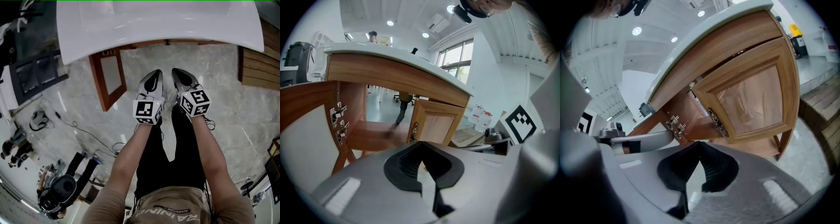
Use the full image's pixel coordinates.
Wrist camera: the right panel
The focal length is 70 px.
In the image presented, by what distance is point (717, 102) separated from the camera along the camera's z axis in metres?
0.169

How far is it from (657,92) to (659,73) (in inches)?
3.73

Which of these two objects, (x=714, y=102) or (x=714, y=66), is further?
(x=714, y=102)

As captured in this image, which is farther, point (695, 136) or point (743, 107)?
point (695, 136)

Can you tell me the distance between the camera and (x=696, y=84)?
0.530 ft

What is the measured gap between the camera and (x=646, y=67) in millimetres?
3237

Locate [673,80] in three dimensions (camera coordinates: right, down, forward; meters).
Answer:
(-0.079, -0.081, 0.177)

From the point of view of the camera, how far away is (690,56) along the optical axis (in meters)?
0.127

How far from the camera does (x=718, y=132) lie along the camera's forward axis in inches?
11.91

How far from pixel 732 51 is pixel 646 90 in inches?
143.29

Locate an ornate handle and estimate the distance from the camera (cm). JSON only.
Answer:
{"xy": [717, 122], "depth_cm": 19.4}

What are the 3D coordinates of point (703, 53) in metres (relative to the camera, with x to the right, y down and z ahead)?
(0.006, -0.114, 0.116)

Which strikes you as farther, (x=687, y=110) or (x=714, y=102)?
(x=687, y=110)

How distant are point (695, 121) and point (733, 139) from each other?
0.346m

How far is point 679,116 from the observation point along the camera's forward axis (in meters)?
0.408

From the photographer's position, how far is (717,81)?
140 millimetres

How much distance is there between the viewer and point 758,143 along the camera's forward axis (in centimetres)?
33.6

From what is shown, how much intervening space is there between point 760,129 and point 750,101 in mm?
115
